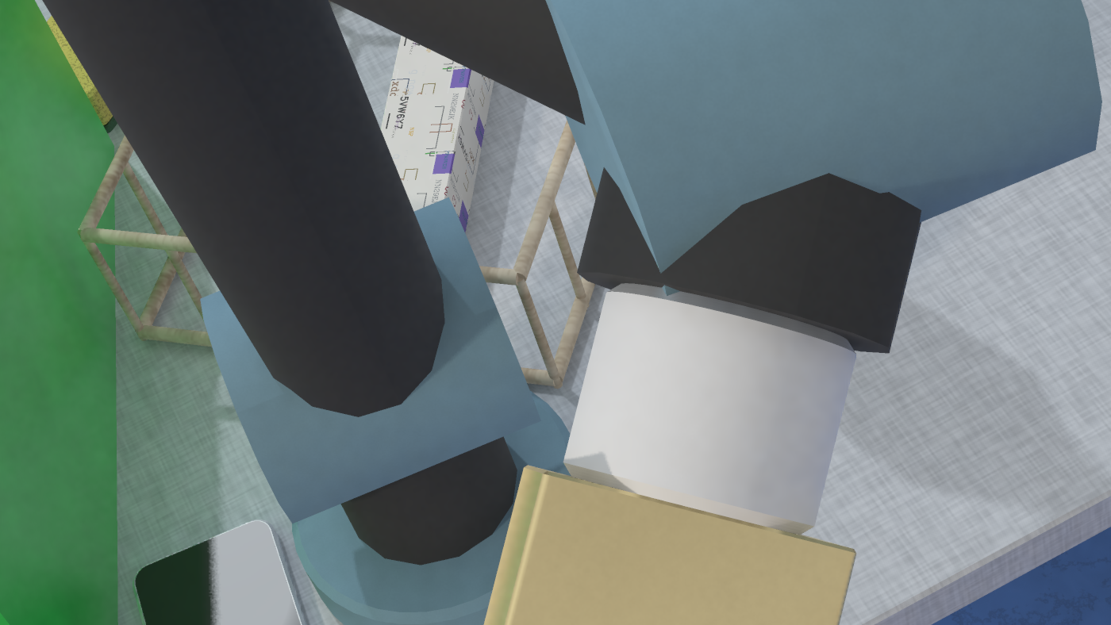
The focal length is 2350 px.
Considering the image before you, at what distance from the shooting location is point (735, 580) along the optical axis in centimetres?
57.7

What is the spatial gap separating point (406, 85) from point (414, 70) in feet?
0.037

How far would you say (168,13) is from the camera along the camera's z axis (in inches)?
27.52

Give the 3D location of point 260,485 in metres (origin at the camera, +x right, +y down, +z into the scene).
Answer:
(-0.148, 0.087, 1.184)

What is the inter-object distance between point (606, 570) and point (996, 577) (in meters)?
0.549

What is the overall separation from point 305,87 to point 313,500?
0.284 m

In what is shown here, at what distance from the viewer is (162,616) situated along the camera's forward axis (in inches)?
44.80

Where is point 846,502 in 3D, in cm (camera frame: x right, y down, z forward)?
(13.7, 8.9, 110.5)

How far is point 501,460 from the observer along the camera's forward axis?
3.561 feet

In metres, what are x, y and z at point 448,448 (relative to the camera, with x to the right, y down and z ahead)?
(-0.046, 0.059, 1.013)

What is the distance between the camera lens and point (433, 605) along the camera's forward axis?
1.077m

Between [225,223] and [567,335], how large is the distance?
1.271 ft

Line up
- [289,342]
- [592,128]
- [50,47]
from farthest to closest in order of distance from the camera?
[50,47] > [289,342] > [592,128]

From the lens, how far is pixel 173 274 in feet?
4.185

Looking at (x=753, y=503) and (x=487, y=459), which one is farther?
(x=487, y=459)

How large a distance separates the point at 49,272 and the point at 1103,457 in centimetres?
52.1

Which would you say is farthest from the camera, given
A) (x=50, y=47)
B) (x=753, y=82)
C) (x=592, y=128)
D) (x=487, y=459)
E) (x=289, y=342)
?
(x=50, y=47)

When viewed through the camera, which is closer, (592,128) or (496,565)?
(592,128)

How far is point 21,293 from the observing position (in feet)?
3.678

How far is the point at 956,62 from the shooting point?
1.838 feet

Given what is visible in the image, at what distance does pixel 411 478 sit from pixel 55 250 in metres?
0.266

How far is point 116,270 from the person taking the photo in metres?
1.294
